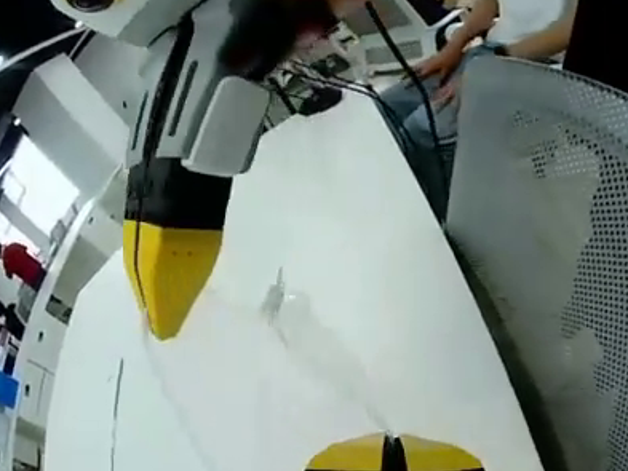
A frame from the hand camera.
Q: Is pixel column 147, row 241 further back in the scene than pixel column 326, row 417?
(A) No (B) Yes
A: (A) No
Q: Along the viewing direction, how far away is pixel column 162, row 43?
(A) 11.8 cm (B) 5.9 cm (C) 23.6 cm (D) 47.5 cm
A: (A) 11.8 cm
Q: Camera-to-pixel column 280, row 265 range?
(A) 40.9 cm (B) 25.3 cm (C) 15.6 cm
A: (A) 40.9 cm
Q: How far does pixel column 222, row 179 lie from the point of view of this shot?
(A) 7.3 cm (B) 11.2 cm
A: (B) 11.2 cm
Q: Say which is more distant from the camera: pixel column 523, row 117 or pixel column 288, row 345.
(A) pixel column 523, row 117 (B) pixel column 288, row 345
A: (B) pixel column 288, row 345
